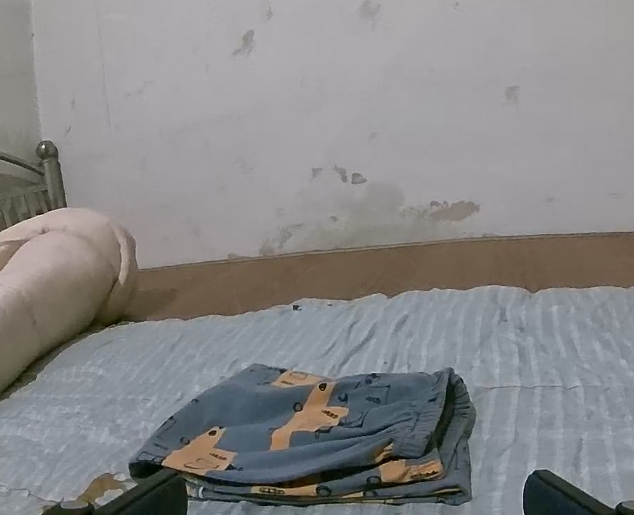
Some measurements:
how far point (336, 263) from point (360, 170)
[A] 1.1 metres
[B] 0.6 metres
[C] 0.3 metres
C
how far point (437, 185) from point (456, 423)
[A] 1.7 metres
[B] 1.2 metres
B
how far point (284, 86) from point (176, 85)
[A] 0.2 metres
[B] 0.4 metres
B
